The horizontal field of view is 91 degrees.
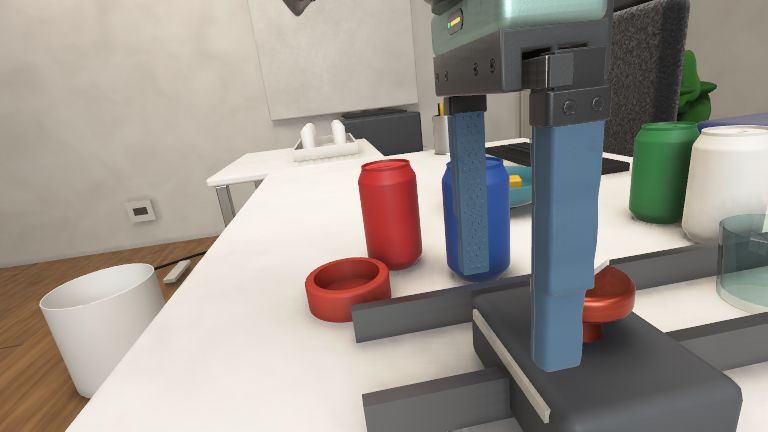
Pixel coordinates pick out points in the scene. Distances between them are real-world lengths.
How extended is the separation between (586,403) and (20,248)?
13.080ft

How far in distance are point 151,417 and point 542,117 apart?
30.4cm

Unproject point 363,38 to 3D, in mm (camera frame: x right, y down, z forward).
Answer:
(-150, -1301, 2756)

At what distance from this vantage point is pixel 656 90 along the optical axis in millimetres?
1124

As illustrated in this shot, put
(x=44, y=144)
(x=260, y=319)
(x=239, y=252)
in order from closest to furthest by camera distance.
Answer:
(x=260, y=319) → (x=239, y=252) → (x=44, y=144)

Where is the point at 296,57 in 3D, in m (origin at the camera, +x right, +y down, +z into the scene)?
(-0.634, -1.149, 2.726)

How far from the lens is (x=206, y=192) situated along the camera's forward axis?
2.989m

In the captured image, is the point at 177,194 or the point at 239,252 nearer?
the point at 239,252

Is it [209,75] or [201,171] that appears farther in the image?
[201,171]

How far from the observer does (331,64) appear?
2.774m

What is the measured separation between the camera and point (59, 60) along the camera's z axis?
2593 mm

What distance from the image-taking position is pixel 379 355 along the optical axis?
0.293 m

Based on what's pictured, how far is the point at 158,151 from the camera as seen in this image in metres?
2.851

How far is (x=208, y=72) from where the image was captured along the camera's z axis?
2.749 metres

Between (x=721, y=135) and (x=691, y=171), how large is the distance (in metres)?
0.046

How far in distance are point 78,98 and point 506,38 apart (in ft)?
11.372

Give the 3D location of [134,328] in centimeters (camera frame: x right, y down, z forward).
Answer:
(-91.5, 41.2, 137.9)

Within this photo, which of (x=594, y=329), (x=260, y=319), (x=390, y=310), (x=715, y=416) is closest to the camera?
(x=715, y=416)

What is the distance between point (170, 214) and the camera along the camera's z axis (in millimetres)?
2996

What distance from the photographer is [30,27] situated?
2516 mm

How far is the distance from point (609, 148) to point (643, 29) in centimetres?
38.5

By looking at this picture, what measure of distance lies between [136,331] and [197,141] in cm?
186.1

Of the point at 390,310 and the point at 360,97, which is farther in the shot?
the point at 360,97
